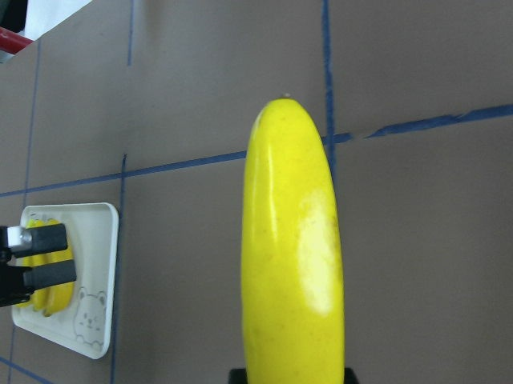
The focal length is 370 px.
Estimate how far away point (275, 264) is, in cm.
12.3
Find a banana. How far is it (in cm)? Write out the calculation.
Location: (291, 268)
Edge pixels: (242, 242), (339, 240)
Apparent size = √((339 − 242)² + (242 − 240)²) = 97 px
Physical size ≈ 3.5 cm
Depth = focal length × physical size / apparent size = 370 × 3.5 / 97 = 13.4 cm
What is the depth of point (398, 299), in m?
0.36
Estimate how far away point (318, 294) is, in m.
0.12
